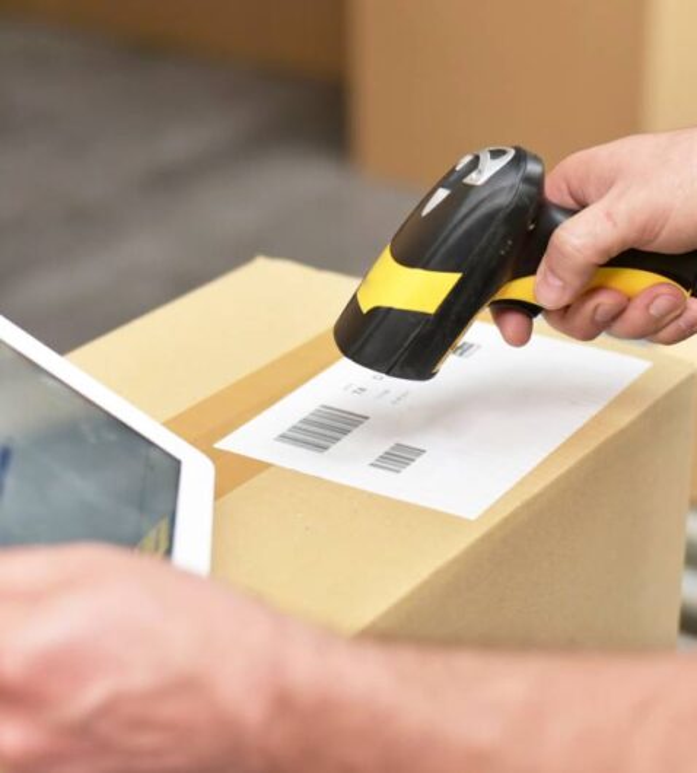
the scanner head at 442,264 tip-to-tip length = 12 cm
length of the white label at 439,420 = 21 cm
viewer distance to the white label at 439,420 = 106 cm
